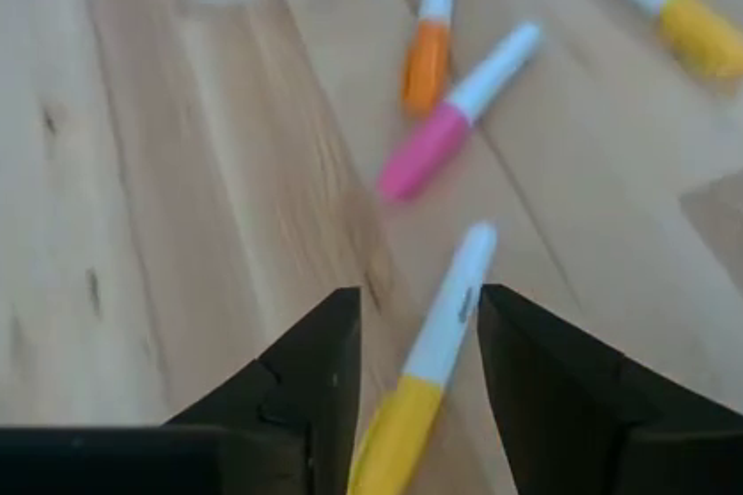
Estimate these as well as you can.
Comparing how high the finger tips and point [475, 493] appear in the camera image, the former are higher.
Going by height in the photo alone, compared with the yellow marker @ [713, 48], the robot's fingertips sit lower.
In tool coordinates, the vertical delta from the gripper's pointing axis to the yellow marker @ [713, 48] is 42 mm up.
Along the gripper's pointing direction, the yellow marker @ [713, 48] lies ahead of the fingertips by 105 mm.
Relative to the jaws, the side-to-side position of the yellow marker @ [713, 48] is 106 mm to the right.
